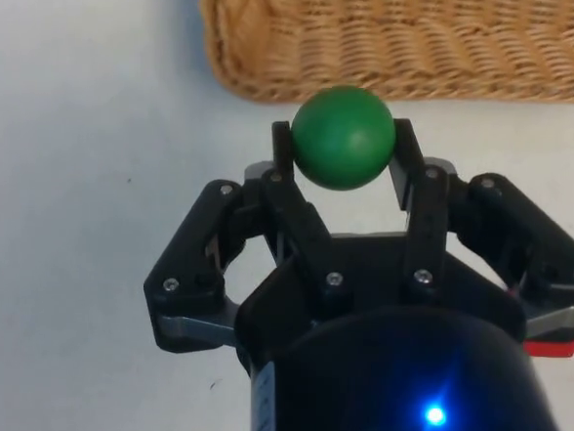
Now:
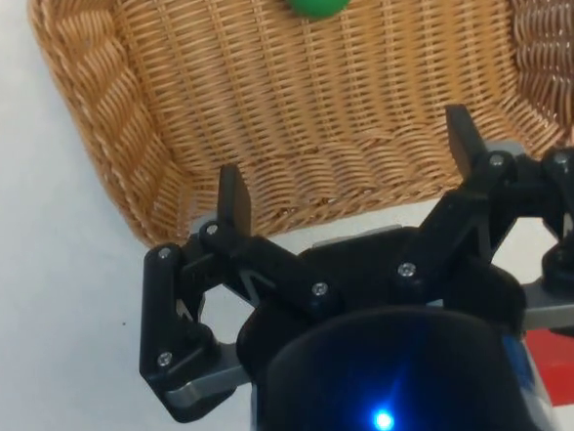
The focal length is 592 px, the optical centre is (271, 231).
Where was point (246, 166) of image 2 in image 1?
[335, 20]
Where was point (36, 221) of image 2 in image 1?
[69, 24]
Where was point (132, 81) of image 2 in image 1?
out of view
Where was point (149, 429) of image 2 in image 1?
[117, 305]
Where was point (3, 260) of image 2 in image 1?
[13, 63]
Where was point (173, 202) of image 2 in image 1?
[252, 36]
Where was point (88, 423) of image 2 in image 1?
[49, 285]
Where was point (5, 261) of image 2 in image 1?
[15, 65]
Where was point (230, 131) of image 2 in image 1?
out of view
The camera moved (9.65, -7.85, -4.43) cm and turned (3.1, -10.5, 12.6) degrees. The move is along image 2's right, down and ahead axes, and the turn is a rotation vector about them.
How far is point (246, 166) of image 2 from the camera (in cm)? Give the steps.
In image 1: (335, 20)
Lens distortion: small
With the camera's turn undone = (335, 20) rotated by (-3.1, 10.5, -12.6) degrees = (400, 29)
Parallax in x = 400 − 246 = 154 px
Pixels from centre = 400 − 271 = 129 px
Depth = (focal length × move right − pixels from centre × move ahead) / parallax = (592 × 9.65 − 129 × (-4.43)) / 154 = (5712.8 − (-571.47)) / 154 = 6284.27 / 154 = 40.8 cm
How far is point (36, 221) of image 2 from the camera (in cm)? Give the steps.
In image 1: (69, 24)
Lens distortion: small
With the camera's turn undone = (69, 24) rotated by (-3.1, 10.5, -12.6) degrees = (152, 102)
Parallax in y = 102 − 221 = -119 px
Pixels from centre = 102 − 231 = -129 px
Depth = (focal length × move down − pixels from centre × move ahead) / parallax = (592 × (-7.85) − (-129) × (-4.43)) / (-119) = (-4647.2 − 571.47) / (-119) = -5218.67 / (-119) = 43.9 cm
